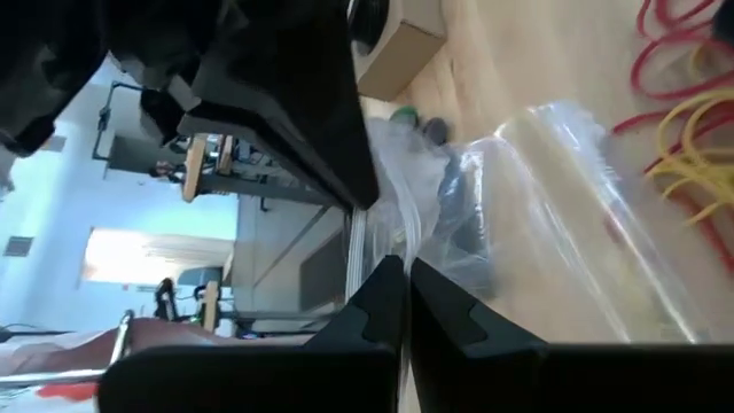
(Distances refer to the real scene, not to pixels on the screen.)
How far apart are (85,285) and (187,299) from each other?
2.22 meters

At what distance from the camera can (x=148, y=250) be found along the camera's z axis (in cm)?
410.1

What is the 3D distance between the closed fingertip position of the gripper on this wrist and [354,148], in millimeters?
51

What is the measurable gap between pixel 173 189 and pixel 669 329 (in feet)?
15.90

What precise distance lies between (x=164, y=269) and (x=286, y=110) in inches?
183.79

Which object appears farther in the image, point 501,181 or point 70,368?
point 70,368

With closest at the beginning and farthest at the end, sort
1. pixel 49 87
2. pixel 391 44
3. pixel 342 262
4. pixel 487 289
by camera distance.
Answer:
pixel 49 87 < pixel 487 289 < pixel 391 44 < pixel 342 262

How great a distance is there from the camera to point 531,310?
0.23 meters

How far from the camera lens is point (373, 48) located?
372mm

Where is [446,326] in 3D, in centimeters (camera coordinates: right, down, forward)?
(1.4, 2.0, 6.5)

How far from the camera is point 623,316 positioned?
7.15 inches

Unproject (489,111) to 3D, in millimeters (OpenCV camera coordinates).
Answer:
(92, -76, 287)

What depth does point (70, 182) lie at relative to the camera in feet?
12.81

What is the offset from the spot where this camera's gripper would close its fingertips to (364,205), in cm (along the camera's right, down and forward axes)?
(-1.2, -2.0, 3.1)

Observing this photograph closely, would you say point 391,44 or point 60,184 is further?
point 60,184

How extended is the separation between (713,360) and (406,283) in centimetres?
5.6

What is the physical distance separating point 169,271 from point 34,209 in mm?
1396

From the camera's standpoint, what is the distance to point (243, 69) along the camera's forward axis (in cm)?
10.8

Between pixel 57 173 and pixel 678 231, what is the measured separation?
16.604ft

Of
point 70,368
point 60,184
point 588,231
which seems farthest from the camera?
point 60,184

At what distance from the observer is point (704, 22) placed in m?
0.17

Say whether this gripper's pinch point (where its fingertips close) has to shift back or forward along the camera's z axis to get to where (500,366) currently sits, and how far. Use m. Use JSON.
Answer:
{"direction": "back", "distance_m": 0.064}

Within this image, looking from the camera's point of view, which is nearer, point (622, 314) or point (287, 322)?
point (622, 314)

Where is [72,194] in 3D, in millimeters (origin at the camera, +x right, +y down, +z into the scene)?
(-3138, -161, 3886)

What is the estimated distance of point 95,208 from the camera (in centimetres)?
395.4

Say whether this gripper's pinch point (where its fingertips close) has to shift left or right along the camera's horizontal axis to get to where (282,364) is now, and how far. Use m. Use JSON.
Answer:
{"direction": "left", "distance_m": 0.018}

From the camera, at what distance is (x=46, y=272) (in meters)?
3.62
